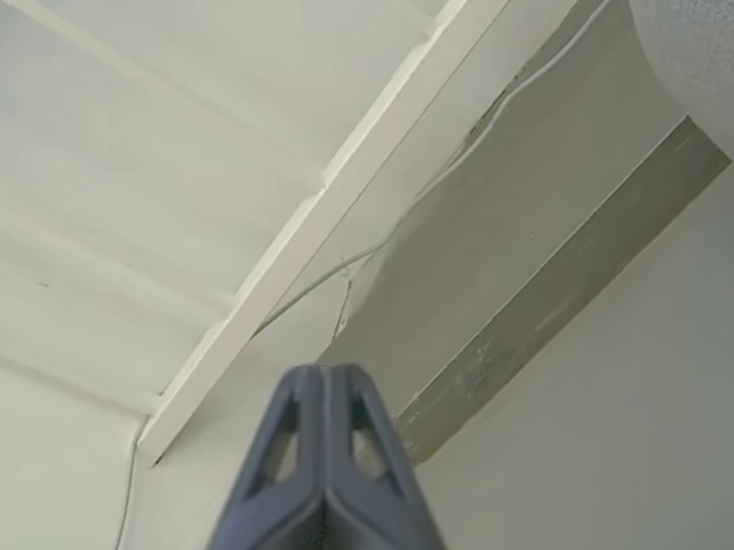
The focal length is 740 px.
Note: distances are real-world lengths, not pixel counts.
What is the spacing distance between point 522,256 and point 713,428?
248mm

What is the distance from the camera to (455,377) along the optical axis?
30.97 inches

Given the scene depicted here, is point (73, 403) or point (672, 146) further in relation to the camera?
point (73, 403)

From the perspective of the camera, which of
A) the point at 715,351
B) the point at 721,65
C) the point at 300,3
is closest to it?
the point at 721,65

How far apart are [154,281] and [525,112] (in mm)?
519

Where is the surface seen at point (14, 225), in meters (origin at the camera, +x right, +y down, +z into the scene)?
(-0.450, -0.064, 0.910)

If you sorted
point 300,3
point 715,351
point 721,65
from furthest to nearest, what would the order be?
point 300,3
point 715,351
point 721,65

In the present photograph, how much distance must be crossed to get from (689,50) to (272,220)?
29.33 inches

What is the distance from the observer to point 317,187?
79.6 centimetres

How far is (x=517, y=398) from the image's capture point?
775 millimetres

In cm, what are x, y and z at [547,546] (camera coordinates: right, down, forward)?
(16.0, 24.2, 65.4)

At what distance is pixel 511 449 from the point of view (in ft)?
2.453

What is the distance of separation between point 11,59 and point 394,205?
52.4 cm

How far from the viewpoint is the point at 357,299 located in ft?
3.372

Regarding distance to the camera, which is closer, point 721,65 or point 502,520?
point 721,65

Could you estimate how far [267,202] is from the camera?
40.86 inches

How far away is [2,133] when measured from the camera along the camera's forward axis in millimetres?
925

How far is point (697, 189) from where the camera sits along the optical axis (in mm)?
705

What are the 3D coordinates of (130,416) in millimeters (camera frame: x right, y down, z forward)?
(-320, 193, 964)

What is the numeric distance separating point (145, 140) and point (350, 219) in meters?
0.294

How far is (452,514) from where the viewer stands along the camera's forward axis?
769 mm

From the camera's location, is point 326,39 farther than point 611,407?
Yes

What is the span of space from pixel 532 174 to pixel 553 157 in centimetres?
3.0
